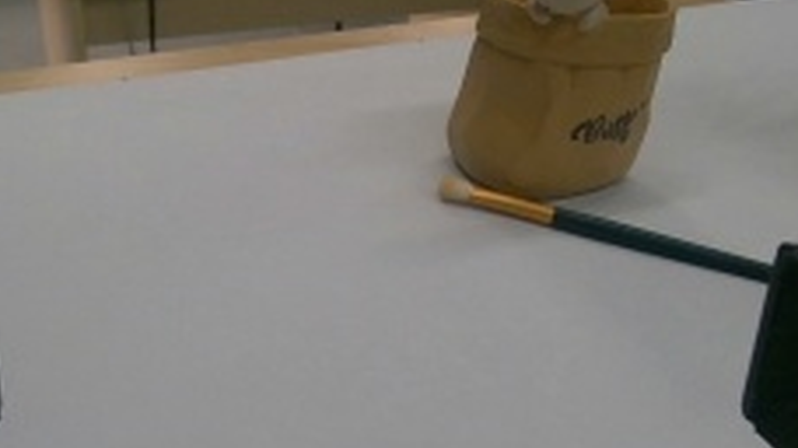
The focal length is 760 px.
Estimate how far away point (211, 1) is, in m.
1.65
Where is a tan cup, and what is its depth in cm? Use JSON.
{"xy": [551, 113], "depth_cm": 29.9}
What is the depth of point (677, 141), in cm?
38.1
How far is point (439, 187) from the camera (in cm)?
32.2
